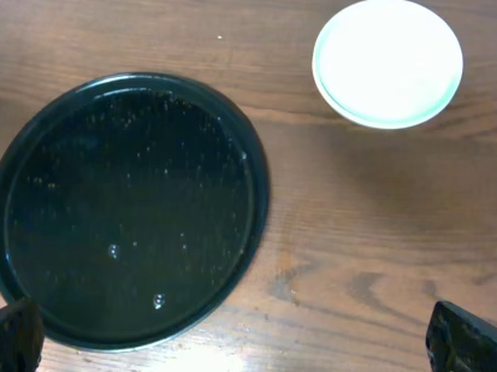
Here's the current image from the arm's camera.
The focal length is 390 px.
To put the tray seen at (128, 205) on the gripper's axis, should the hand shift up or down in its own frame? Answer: Down
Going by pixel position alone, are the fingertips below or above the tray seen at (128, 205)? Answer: Below
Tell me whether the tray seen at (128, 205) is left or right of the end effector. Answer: Left
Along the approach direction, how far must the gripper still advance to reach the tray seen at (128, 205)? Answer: ~0.38 m
